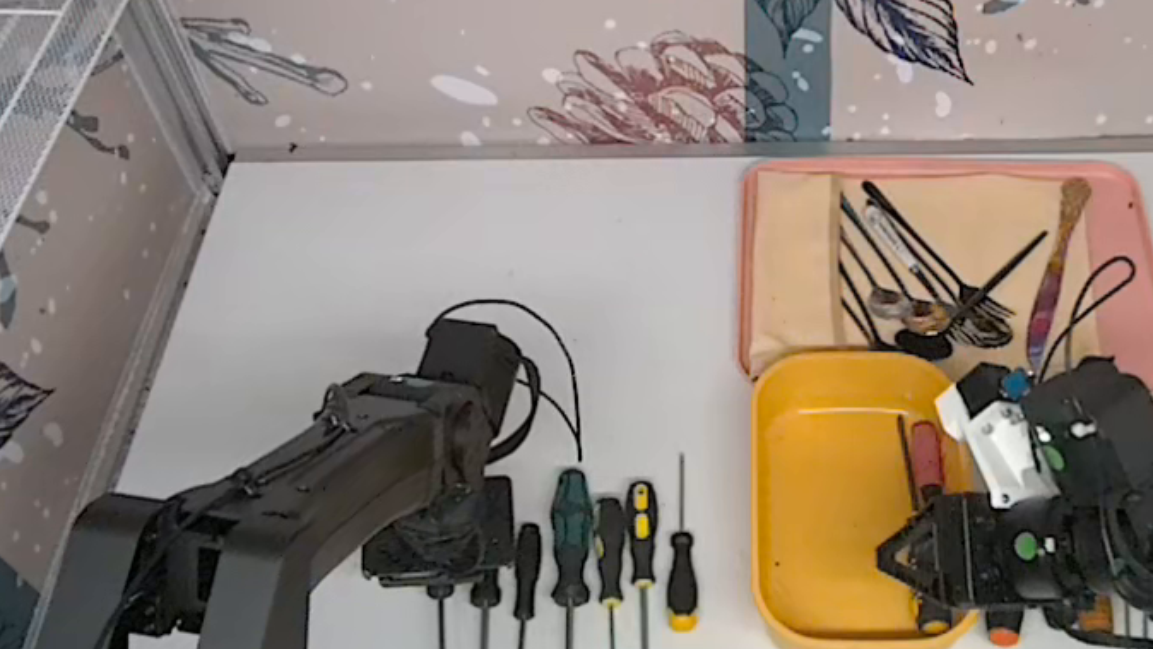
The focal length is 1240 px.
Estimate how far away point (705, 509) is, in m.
0.975
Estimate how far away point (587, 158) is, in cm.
126.2
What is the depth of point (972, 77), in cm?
124.5
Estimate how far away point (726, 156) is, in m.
1.272
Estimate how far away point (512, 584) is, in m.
0.934
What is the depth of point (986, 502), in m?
0.742
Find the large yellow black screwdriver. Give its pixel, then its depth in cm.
(645, 565), 94.3 cm
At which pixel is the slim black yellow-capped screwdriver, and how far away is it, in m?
(685, 619), 0.906 m
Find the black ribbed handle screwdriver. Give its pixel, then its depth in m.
(524, 607), 0.924 m
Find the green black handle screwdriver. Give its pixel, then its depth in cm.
(570, 595), 91.8 cm
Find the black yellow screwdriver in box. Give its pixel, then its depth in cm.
(611, 588), 92.9 cm
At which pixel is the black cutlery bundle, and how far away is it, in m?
(909, 303), 1.098 m
